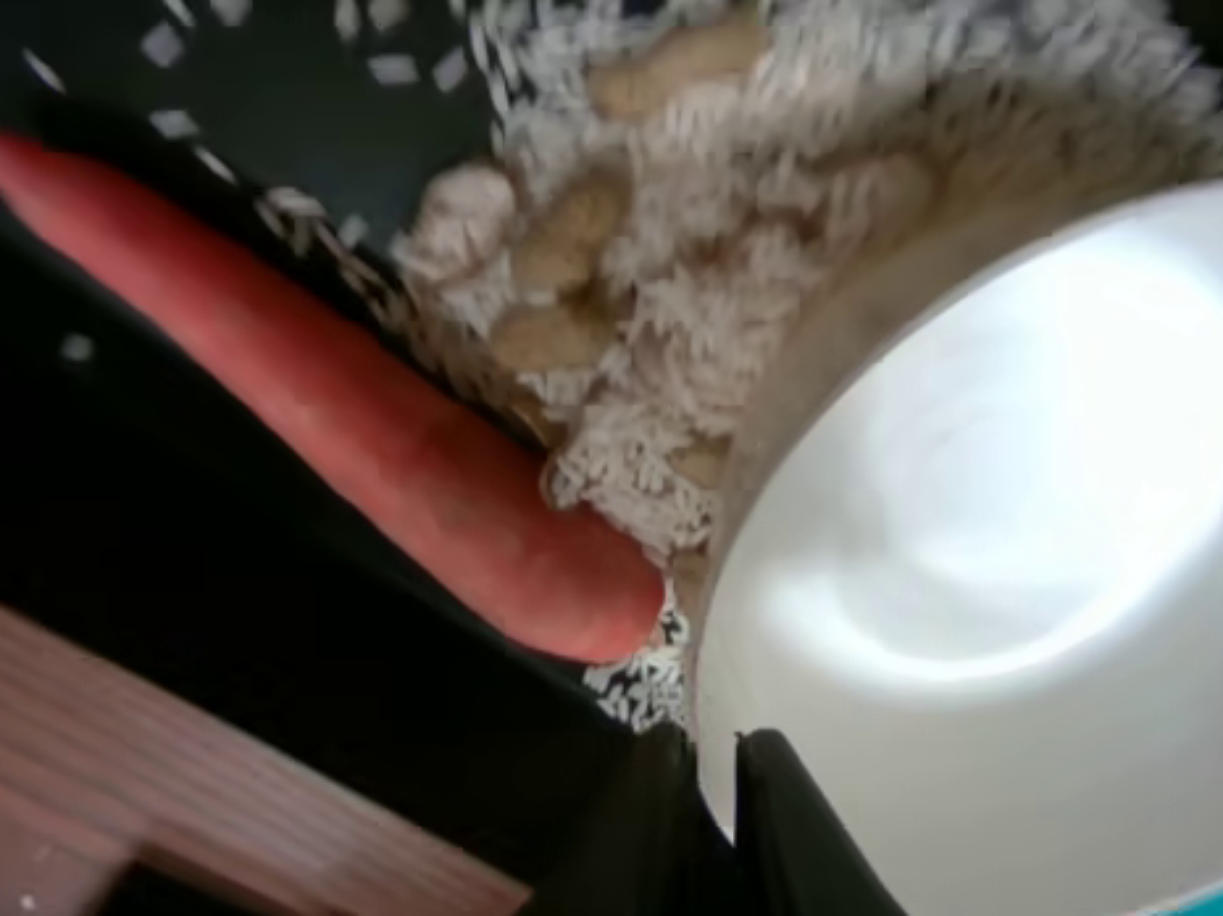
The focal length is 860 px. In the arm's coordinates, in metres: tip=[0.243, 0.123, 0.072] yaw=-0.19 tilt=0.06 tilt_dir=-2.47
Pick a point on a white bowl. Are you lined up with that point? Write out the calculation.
White bowl: pixel (1111, 540)
Where the gripper would land: (726, 489)
Gap right in the image ≈ 0.069 m
Gap up in the image ≈ -0.011 m
Image right, in the arm's axes = (cos(yaw), sin(yaw)) = (cos(-0.19), sin(-0.19)) = (0.982, -0.189)
Image up, in the arm's axes = (-sin(yaw), cos(yaw)) = (0.189, 0.982)
Move = gap right * image right + gap up * image up = 0.069 * (0.982, -0.189) + (-0.011) * (0.189, 0.982) = (0.066, -0.024) m
Target = tip + move = (0.243, 0.123) + (0.066, -0.024) = (0.309, 0.099) m
Distance to move = sqrt(0.066^2 + (-0.024)^2) = 0.070 m
Lined up (within 0.02 m)? 0.070 >= 0.02, so no
